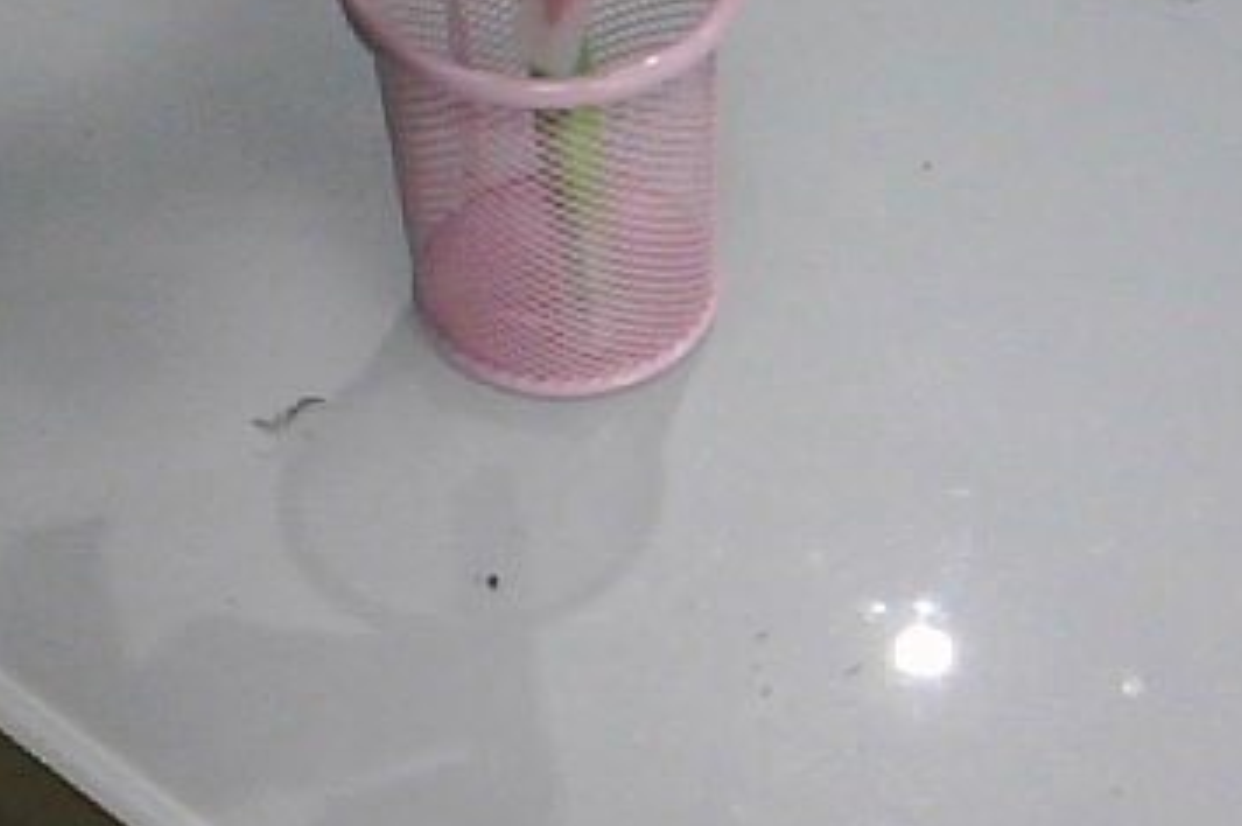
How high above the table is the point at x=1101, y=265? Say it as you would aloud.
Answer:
Zero millimetres
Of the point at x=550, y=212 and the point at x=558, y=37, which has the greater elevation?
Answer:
The point at x=558, y=37
